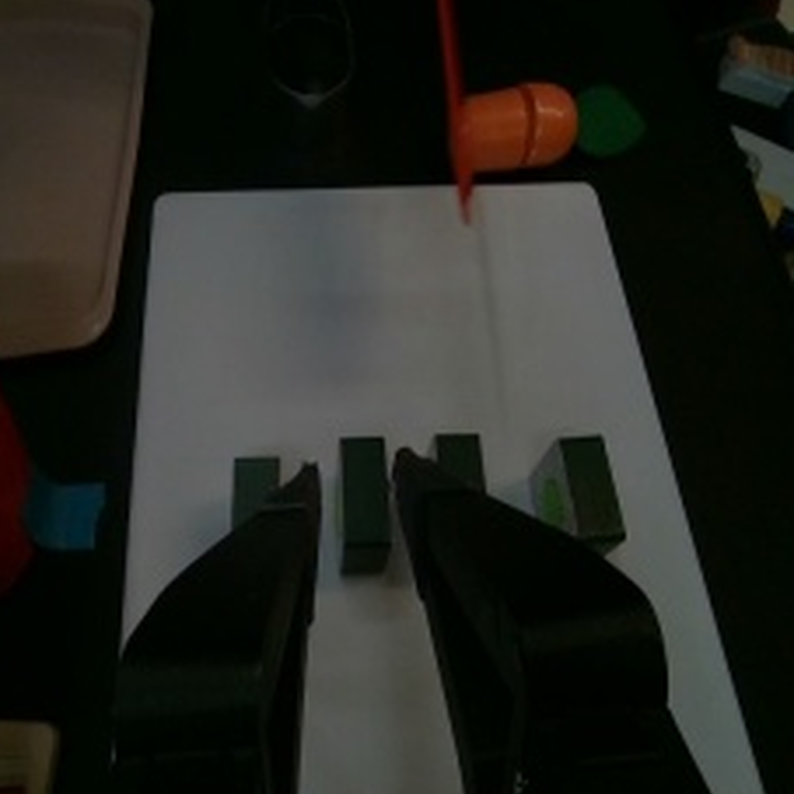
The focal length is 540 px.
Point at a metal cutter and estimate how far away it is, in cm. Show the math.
Location: (313, 33)
Edge pixels: (267, 40), (351, 40)
Size in pixels = 351 − 267 = 84 px
Physical size ≈ 5.4 cm
Distance from the camera = focal length × physical size / size in pixels = 540 × 5.4 / 84 = 34.7 cm
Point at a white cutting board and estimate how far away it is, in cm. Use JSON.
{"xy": [320, 295], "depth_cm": 28.3}
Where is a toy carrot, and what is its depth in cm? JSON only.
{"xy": [519, 120], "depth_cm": 29.9}
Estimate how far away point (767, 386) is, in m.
0.28
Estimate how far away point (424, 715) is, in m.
0.22
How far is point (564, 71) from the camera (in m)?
0.35
